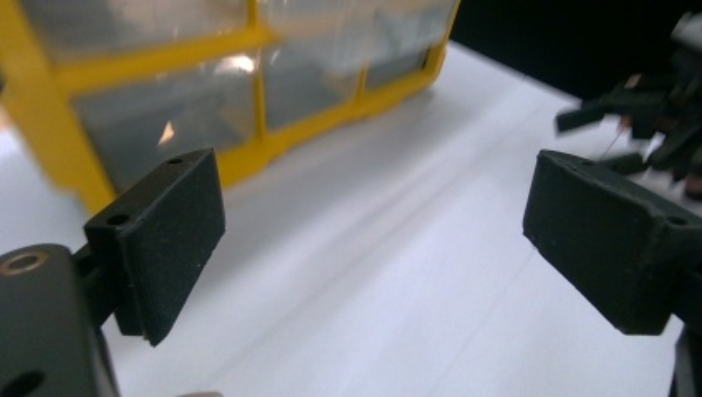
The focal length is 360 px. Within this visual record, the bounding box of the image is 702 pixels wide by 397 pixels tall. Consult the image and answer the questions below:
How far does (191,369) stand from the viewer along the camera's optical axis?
0.20m

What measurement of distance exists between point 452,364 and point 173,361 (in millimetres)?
166

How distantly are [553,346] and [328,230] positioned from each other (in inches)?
6.95

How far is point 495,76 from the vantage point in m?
0.52

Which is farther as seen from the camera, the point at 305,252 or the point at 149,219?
the point at 305,252

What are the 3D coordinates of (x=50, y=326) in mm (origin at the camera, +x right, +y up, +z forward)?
(-41, -18, 49)

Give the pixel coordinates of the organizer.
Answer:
[166,81]

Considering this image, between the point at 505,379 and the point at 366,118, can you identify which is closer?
the point at 505,379

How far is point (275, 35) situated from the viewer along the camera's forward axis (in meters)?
0.25

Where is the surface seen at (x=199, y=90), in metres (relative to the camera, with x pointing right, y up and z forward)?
(-0.098, 0.071, 0.232)

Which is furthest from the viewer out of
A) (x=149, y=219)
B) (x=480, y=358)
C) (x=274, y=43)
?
(x=274, y=43)

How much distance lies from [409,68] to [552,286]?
28.2 cm

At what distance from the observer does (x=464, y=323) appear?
24.4 cm

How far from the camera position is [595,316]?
10.33 inches

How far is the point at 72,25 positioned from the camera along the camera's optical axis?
174mm

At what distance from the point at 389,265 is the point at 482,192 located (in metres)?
0.13

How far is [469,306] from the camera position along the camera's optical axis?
0.25 m

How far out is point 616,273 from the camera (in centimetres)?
7.1
